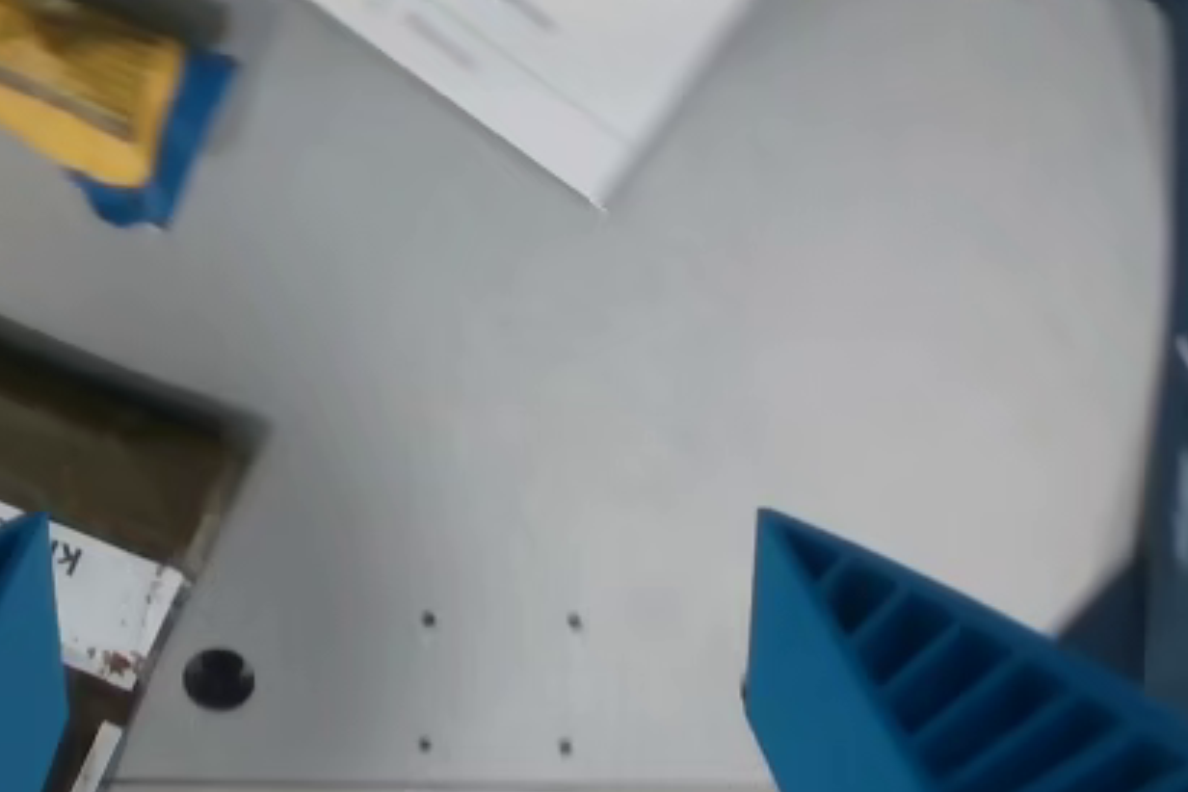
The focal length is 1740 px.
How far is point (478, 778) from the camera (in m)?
0.451
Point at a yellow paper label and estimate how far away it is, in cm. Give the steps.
Pixel: (67, 76)
Edge pixels: (15, 134), (82, 6)
Apparent size = sqrt((82 - 15)^2 + (134 - 6)^2) = 144 px
True size ≈ 2.8 cm
Distance from the camera = focal length * true size / apparent size = 1740 * 2.8 / 144 = 33.8 cm
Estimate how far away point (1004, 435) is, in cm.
41.1
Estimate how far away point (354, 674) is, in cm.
43.7
